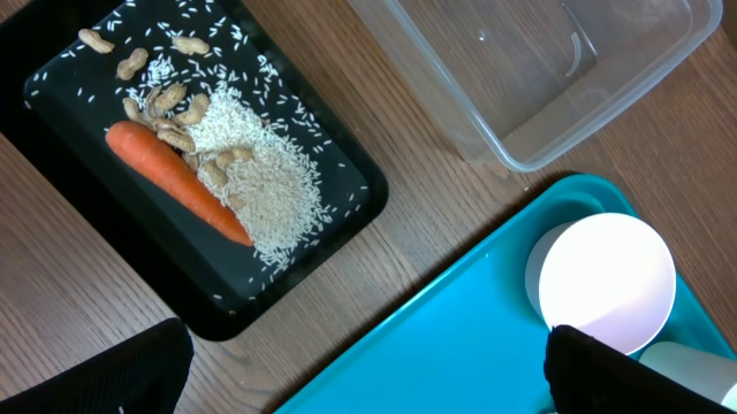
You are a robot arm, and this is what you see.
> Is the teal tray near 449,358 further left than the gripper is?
No
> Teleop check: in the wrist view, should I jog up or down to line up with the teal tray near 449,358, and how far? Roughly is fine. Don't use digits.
Down by twenty centimetres
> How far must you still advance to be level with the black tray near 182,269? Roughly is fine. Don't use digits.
Eighteen centimetres
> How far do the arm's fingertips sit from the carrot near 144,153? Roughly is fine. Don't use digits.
Twenty-six centimetres
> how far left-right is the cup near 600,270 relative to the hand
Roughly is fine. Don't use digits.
Right by twenty-one centimetres
